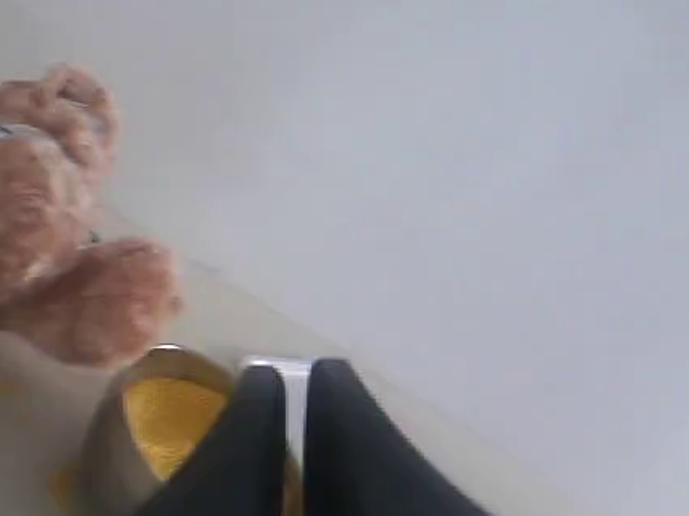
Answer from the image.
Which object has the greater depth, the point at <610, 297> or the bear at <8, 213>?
point at <610, 297>
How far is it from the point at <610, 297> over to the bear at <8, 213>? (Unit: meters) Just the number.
0.712
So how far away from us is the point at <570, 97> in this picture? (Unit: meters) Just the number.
0.748
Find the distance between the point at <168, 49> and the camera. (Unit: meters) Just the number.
0.652
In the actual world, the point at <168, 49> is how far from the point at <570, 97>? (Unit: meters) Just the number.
0.368
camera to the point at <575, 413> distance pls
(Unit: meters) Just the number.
0.999
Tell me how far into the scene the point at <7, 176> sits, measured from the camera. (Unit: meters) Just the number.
0.345
